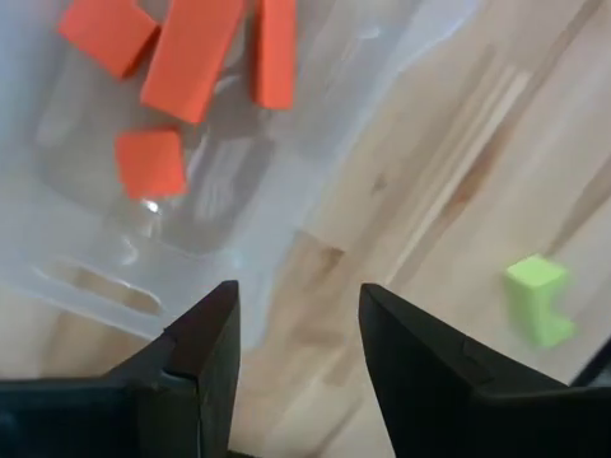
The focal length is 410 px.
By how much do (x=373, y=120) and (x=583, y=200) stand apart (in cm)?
18.2

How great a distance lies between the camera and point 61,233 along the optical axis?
22.1cm

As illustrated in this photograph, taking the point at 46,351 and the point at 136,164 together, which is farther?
the point at 46,351

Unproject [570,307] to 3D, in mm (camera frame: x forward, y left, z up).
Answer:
(356, -220, -65)

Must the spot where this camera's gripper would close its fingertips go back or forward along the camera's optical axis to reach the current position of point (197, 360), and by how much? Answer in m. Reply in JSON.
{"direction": "back", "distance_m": 0.045}

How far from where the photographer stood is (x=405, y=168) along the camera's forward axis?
267 mm

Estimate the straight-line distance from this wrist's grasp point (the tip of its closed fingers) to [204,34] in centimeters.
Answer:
13.2

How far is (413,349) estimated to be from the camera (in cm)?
7.6

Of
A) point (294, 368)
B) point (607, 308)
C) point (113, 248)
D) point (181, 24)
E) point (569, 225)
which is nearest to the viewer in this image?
point (181, 24)

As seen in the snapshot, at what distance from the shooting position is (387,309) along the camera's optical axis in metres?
0.089

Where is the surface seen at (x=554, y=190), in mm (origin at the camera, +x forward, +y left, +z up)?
(306, -177, 28)

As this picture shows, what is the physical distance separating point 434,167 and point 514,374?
0.224 metres

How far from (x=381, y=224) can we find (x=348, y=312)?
0.068 m

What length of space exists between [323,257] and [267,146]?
0.083 m

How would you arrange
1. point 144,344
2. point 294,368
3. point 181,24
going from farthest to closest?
point 294,368 > point 144,344 > point 181,24

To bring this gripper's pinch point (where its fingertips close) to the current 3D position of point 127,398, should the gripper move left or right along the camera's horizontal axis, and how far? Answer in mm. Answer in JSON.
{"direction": "left", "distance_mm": 19}

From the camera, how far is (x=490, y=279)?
32.0cm

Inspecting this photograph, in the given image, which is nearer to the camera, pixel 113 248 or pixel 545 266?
pixel 113 248

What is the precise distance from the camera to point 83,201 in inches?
8.63

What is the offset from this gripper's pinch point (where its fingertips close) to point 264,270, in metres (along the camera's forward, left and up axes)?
(0.156, 0.029, -0.007)

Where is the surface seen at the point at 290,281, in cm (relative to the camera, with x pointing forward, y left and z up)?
(27.4, 1.0, -3.5)

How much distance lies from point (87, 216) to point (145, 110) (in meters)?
0.069

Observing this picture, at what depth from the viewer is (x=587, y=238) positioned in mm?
332

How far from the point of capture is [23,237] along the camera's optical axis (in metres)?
0.217

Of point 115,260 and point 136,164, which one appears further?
point 115,260

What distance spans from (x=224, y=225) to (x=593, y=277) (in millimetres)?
304

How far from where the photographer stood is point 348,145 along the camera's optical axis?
9.89 inches
